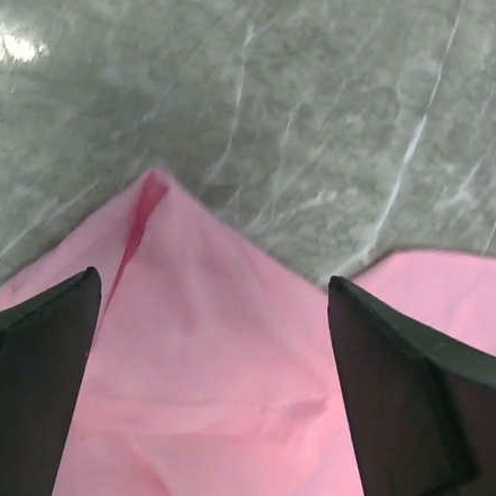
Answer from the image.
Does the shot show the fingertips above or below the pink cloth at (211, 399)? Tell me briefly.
In the shot, the fingertips are above the pink cloth at (211, 399).
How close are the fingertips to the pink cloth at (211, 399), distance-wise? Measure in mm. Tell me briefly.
About 156 millimetres straight-line.
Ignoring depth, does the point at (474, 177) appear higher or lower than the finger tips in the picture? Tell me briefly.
The point at (474, 177) is higher in the picture.
